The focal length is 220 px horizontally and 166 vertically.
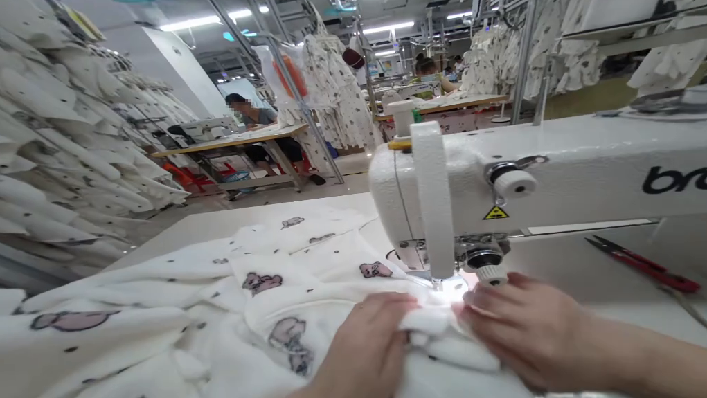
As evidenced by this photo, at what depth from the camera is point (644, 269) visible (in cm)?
17.5

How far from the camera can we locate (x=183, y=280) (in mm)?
350

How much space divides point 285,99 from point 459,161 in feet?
7.009

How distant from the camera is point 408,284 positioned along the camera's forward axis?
0.800 feet

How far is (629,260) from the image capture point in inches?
7.40

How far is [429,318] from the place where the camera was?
169 millimetres

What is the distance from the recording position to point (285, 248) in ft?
1.250

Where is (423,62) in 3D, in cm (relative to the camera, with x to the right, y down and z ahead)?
(58.8, -150.1, 180.4)

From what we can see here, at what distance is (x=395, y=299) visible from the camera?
0.651 feet

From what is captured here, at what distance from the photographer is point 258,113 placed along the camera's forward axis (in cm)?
230.8

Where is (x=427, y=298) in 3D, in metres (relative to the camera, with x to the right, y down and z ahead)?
(0.079, 0.141, 0.219)

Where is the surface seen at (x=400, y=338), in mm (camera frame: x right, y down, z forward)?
(38, 151, 171)

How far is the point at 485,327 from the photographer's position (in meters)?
0.149
